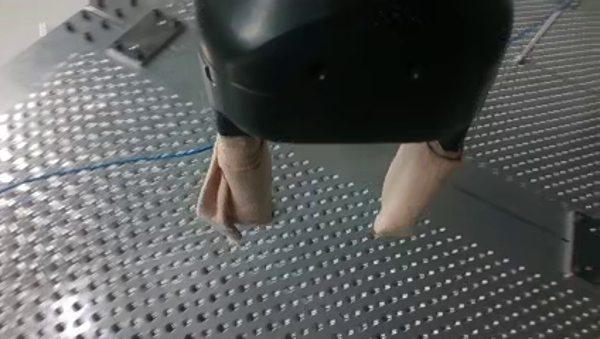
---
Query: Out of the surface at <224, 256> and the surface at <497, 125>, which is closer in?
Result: the surface at <224, 256>
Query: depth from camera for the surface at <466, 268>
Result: 18.9 inches
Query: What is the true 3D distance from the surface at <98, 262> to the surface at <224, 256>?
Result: 4.5 inches
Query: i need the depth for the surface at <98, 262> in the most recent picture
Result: 15.8 inches
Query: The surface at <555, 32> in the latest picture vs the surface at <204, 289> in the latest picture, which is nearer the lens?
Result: the surface at <204, 289> in the latest picture
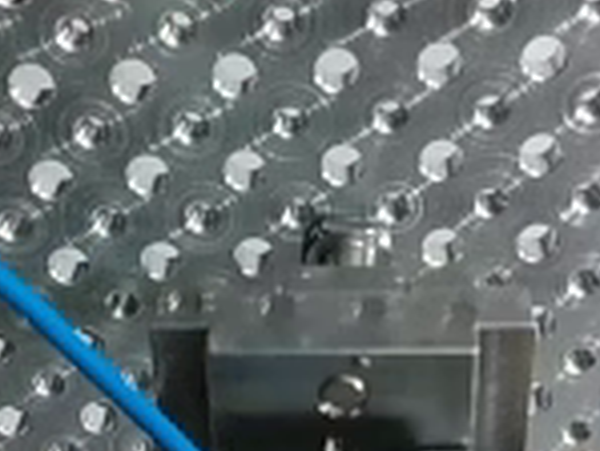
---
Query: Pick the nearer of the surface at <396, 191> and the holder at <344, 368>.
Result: the holder at <344, 368>
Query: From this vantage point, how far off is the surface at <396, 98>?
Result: 9.5 inches
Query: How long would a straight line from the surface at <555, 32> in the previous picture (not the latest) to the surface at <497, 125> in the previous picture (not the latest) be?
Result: 12.3 inches
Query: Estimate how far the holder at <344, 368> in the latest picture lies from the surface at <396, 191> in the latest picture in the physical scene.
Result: 5.3 inches
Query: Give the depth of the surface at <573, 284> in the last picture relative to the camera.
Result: 10.1 inches
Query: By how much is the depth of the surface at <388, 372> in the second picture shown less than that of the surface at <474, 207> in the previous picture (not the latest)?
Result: 16.3 inches
